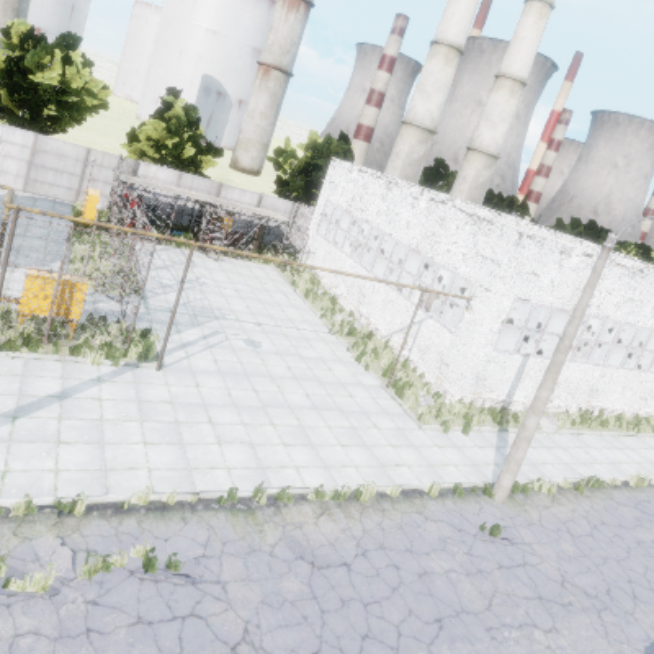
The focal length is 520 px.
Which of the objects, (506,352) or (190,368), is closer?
(190,368)

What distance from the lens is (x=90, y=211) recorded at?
93.5ft

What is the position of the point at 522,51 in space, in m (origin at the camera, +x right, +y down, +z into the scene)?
(15.61, -21.92, 38.31)

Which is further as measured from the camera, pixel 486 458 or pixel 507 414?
pixel 507 414

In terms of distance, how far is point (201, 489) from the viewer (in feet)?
44.4

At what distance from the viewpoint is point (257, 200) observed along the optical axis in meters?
37.9

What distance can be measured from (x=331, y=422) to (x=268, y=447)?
304 centimetres

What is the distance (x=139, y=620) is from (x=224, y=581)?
1776mm

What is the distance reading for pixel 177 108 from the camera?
35381mm

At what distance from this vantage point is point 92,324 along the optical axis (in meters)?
19.1

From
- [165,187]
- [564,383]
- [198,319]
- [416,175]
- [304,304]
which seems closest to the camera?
[198,319]

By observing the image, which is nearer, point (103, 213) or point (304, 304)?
point (304, 304)

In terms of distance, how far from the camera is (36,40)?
32.3 m

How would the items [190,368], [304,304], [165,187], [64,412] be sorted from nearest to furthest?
[64,412] < [190,368] < [304,304] < [165,187]

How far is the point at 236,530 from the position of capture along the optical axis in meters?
12.7

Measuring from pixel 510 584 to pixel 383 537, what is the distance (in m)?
3.36

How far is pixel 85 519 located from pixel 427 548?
8118mm

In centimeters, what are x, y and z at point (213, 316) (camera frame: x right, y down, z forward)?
(-500, -62, 2364)

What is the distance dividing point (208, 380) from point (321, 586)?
8317 mm

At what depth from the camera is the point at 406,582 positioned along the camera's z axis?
12.9 m

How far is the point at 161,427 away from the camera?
1522cm

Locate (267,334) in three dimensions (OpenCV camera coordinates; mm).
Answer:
(-2602, 179, 23722)

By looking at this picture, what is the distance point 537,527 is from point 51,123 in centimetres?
3595
